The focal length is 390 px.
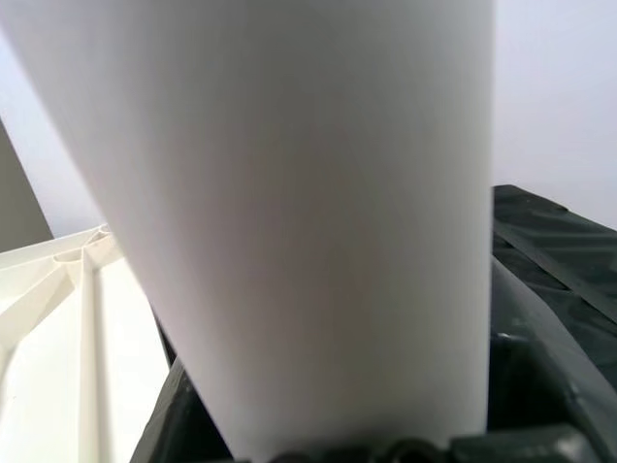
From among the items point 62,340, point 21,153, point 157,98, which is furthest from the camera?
point 21,153

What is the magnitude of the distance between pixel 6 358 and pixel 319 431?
302 mm

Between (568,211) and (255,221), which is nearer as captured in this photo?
(255,221)

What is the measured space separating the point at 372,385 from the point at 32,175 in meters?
0.490

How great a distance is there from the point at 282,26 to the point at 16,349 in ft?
1.099

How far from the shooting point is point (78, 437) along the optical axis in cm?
22.4

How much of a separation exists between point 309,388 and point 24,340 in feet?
1.041

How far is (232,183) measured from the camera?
49 millimetres

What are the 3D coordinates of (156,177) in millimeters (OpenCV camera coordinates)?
(-19, -7, 50)

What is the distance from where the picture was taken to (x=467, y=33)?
4.6cm

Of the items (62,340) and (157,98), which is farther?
(62,340)

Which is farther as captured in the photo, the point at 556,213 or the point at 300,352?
the point at 556,213

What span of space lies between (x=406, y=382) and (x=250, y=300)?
3.0 cm

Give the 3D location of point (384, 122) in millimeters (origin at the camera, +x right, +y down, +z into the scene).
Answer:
(9, -13, 48)

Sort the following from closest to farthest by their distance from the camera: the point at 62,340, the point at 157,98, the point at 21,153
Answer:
1. the point at 157,98
2. the point at 62,340
3. the point at 21,153

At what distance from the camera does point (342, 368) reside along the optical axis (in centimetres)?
6.2

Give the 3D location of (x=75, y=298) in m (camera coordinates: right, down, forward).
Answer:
(-0.208, 0.060, 0.351)

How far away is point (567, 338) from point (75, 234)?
0.497 m

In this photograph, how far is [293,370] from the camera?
6.2 centimetres

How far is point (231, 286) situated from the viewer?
0.055 metres

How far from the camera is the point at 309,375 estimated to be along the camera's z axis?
0.205ft

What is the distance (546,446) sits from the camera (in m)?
0.051

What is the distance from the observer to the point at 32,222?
44.9 centimetres
